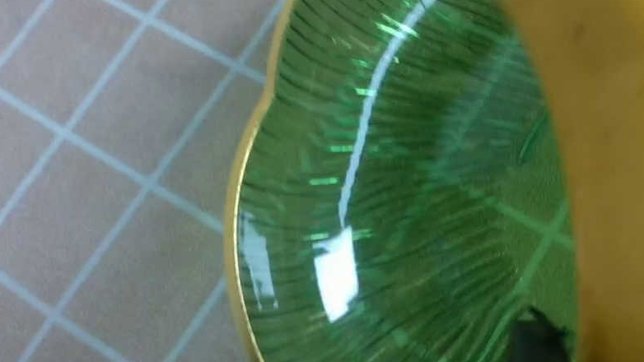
### So how far away from us is the spot at column 360, row 78 in this picture? Round it.
22 centimeters.

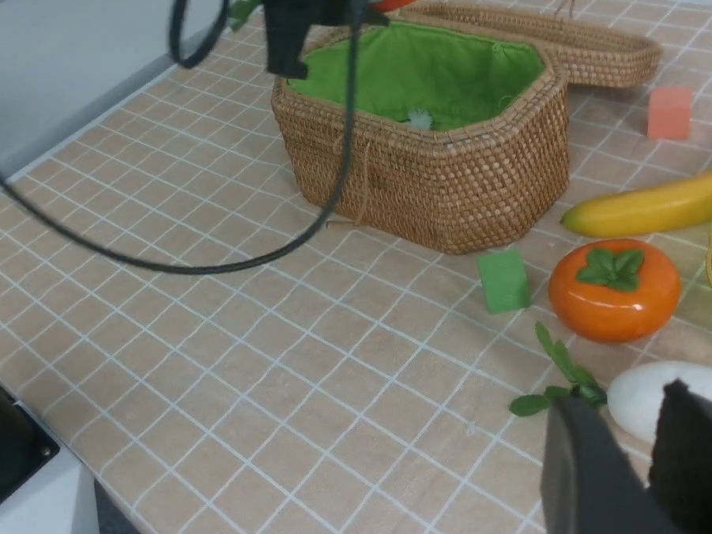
### So how far away from us is the spot at column 314, row 19 in this picture? Round it.
45 centimeters.

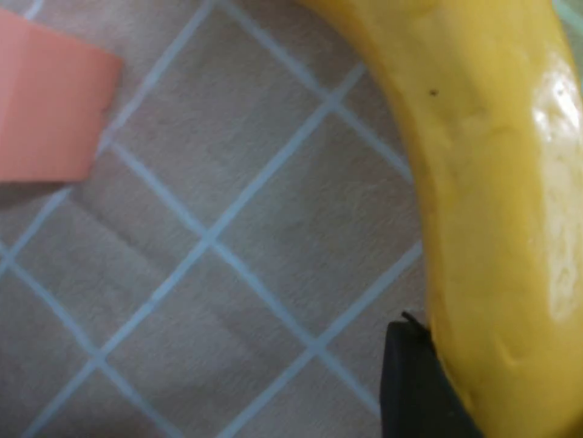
### So how far away from us is the spot at column 230, row 261 in this picture? Round it.
15 centimeters.

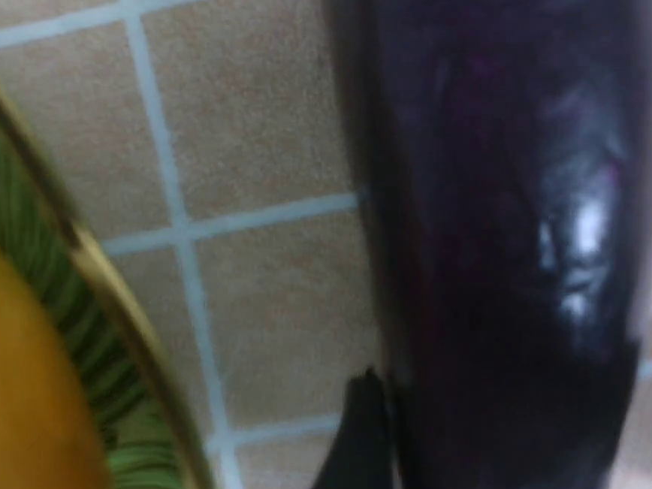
### So how far away from us is the spot at column 559, row 473 in this picture? Round it.
9 centimeters.

